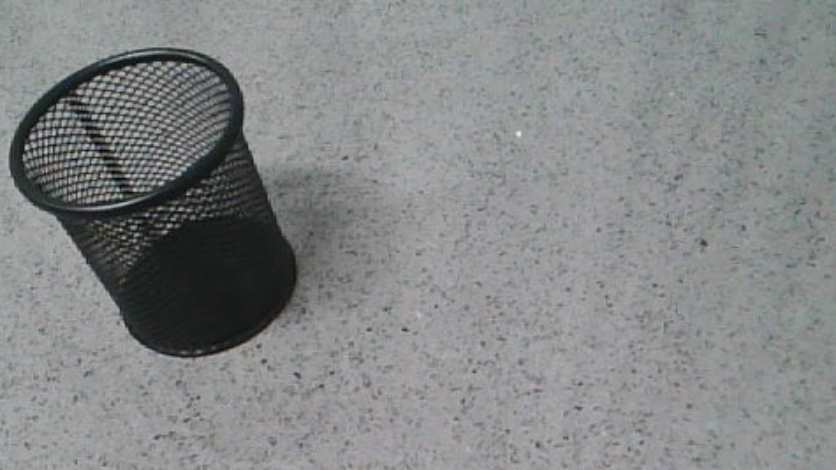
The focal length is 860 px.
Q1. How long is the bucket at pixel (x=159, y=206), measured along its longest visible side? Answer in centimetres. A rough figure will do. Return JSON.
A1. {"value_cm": 13}

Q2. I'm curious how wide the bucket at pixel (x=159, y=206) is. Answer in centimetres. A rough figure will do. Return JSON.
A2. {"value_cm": 8}

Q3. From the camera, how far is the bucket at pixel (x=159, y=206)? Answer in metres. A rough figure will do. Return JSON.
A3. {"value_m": 0.30}

